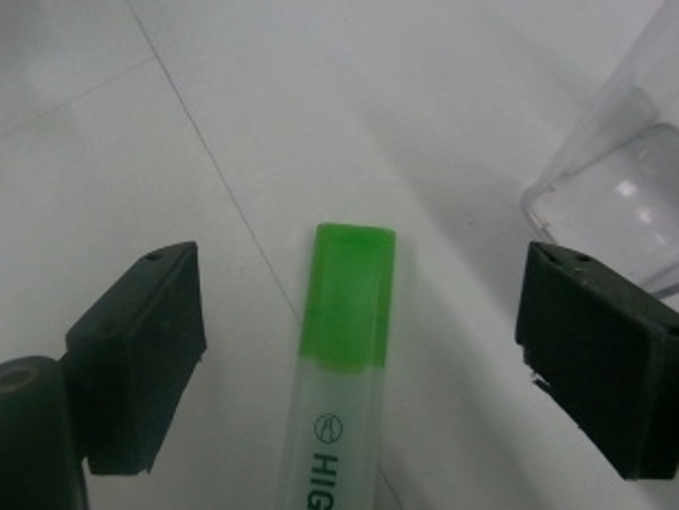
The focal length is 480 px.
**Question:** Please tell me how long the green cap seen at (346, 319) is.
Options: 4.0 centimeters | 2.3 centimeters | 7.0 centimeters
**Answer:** 4.0 centimeters

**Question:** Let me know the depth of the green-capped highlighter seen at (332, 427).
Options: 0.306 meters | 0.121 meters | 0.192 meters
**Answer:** 0.121 meters

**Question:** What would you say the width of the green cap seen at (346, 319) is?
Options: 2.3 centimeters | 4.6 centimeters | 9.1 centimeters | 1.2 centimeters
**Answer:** 2.3 centimeters

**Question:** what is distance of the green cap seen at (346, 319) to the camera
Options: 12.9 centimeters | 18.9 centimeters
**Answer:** 12.9 centimeters

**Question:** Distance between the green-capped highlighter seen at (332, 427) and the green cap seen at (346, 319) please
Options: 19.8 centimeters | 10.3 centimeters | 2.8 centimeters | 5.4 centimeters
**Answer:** 2.8 centimeters

